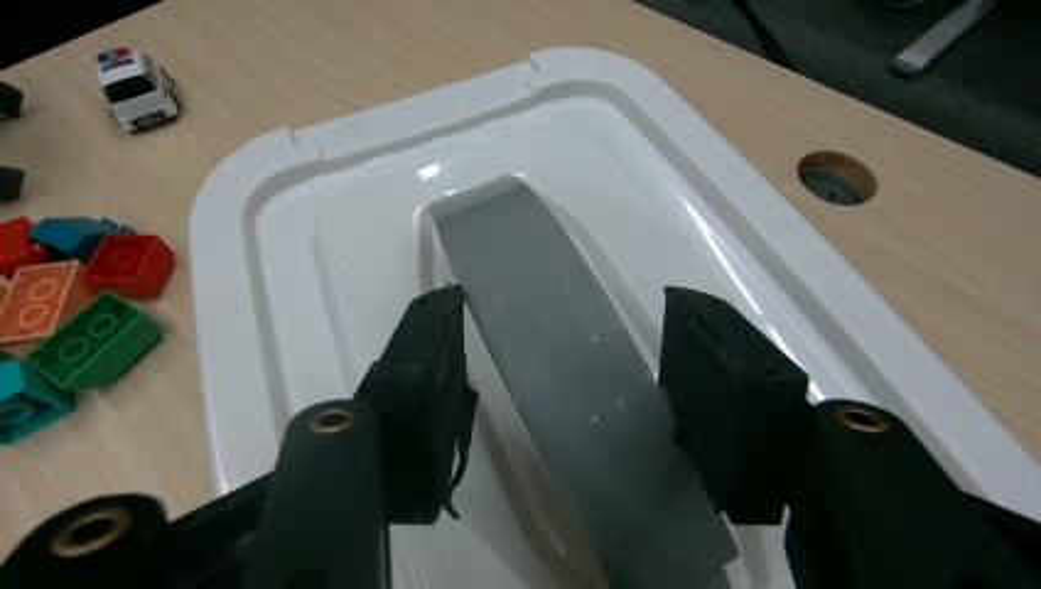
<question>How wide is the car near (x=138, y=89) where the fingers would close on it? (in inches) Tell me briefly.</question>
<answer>The width across the car near (x=138, y=89) works out to 1.7 inches.</answer>
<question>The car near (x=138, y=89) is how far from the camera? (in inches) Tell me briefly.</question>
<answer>The z-distance from the camera to the car near (x=138, y=89) is 14.6 inches.</answer>
